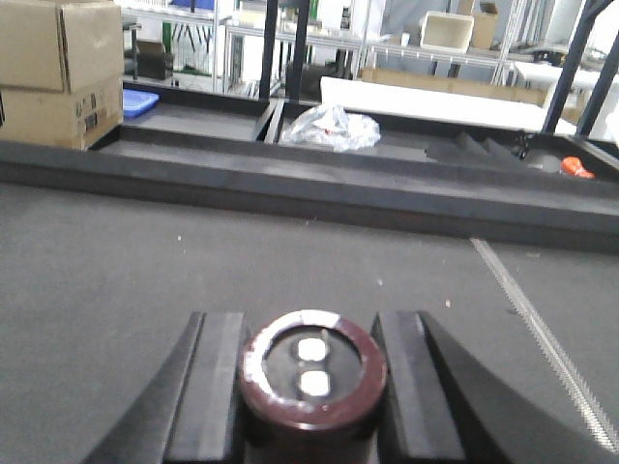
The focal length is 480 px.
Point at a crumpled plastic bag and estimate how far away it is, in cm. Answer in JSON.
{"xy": [331, 127], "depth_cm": 147.0}
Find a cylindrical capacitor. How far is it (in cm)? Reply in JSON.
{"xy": [311, 371], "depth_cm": 8.9}
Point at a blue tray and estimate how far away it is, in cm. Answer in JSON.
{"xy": [140, 101], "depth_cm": 159.6}
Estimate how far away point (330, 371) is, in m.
0.090
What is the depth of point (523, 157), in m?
1.647
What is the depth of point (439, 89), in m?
3.160
